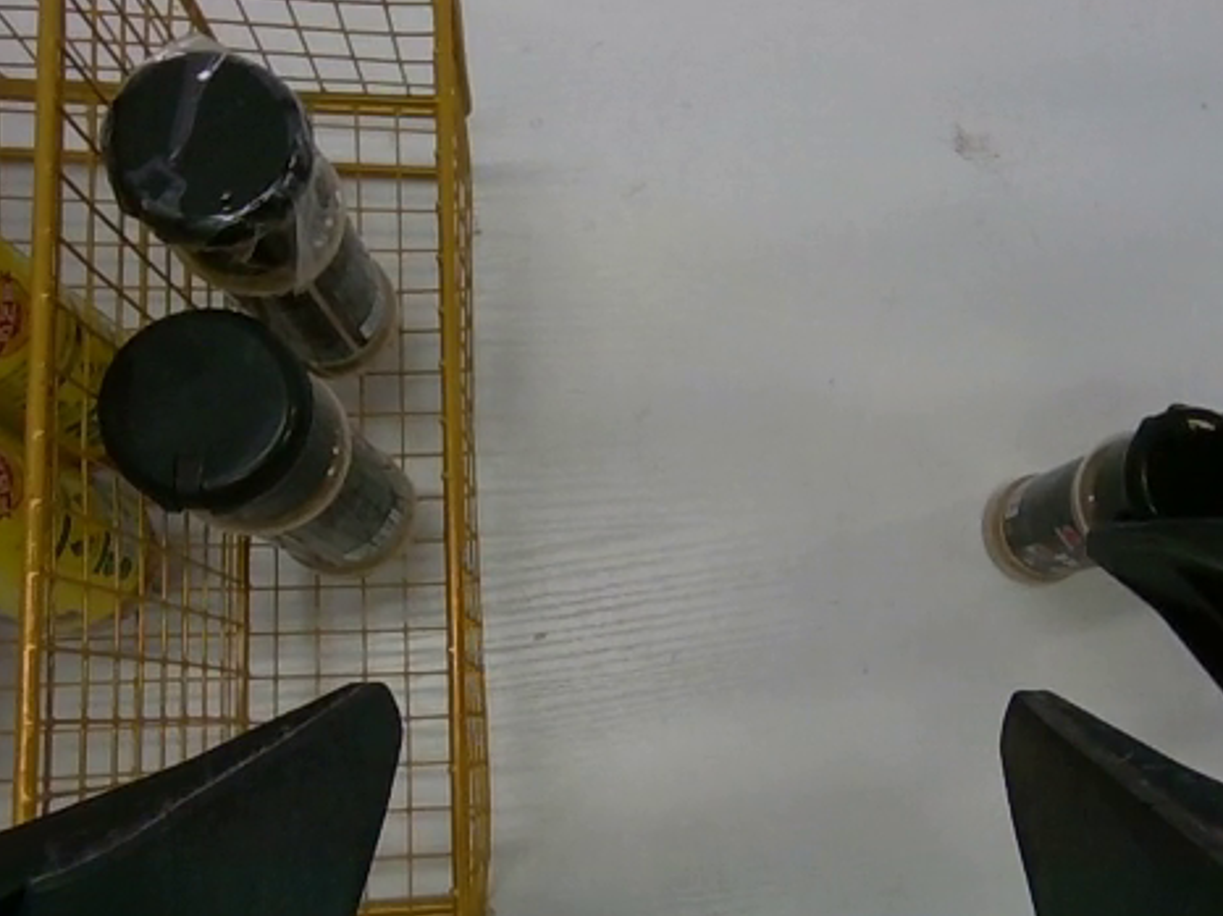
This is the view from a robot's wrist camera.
Input: Check whether the width of the black-lidded jar @ (227, 431) is under 2.4 centimetres.
Output: no
